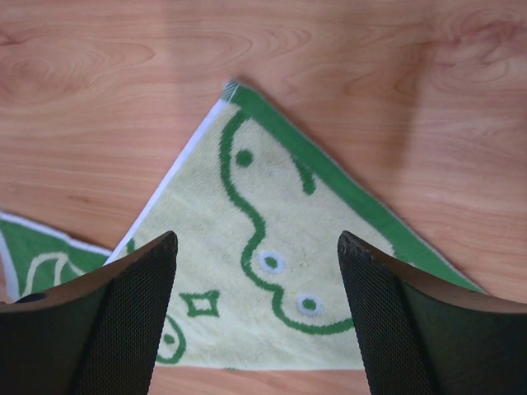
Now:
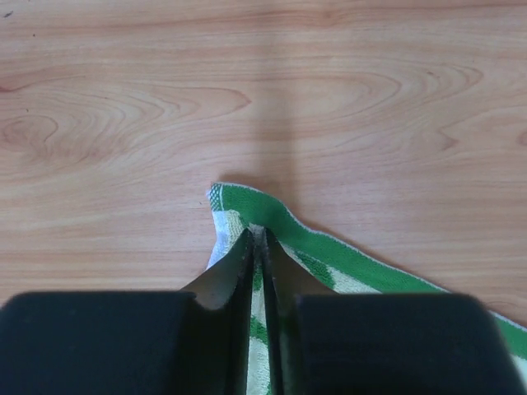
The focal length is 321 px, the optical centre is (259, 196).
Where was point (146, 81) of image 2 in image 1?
[92, 38]
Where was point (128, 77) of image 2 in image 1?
[82, 35]
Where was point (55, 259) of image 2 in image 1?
[60, 156]
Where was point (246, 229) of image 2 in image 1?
moved
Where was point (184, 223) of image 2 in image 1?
[126, 138]
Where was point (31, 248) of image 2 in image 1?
[46, 148]
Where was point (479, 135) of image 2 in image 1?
[313, 84]
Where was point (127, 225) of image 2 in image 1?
[95, 137]
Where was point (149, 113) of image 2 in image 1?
[97, 61]
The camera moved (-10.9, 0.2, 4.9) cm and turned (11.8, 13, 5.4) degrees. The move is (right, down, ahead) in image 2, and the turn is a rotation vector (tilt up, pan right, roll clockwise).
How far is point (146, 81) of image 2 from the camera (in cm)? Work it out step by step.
Match in image 1: (92, 38)
Lens distortion: small
Corrected for the turn = (92, 38) rotated by (-11.8, -13, -5.4) degrees = (-9, 116)
Shift in x = -9 − 146 = -155 px
Pixels from centre = -9 − 259 = -268 px
Depth = (focal length × move right − pixels from centre × move ahead) / shift = (321 × (-10.9) − (-268) × 4.9) / (-155) = (-3498.9 − (-1313.2)) / (-155) = -2185.7 / (-155) = 14.1 cm
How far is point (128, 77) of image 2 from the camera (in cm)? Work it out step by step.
Match in image 1: (82, 35)
Lens distortion: small
Corrected for the turn = (82, 35) rotated by (-11.8, -13, -5.4) degrees = (-22, 113)
Shift in x = -22 − 128 = -150 px
Pixels from centre = -22 − 259 = -281 px
Depth = (focal length × move right − pixels from centre × move ahead) / shift = (321 × (-10.9) − (-281) × 4.9) / (-150) = (-3498.9 − (-1376.9)) / (-150) = -2122 / (-150) = 14.1 cm
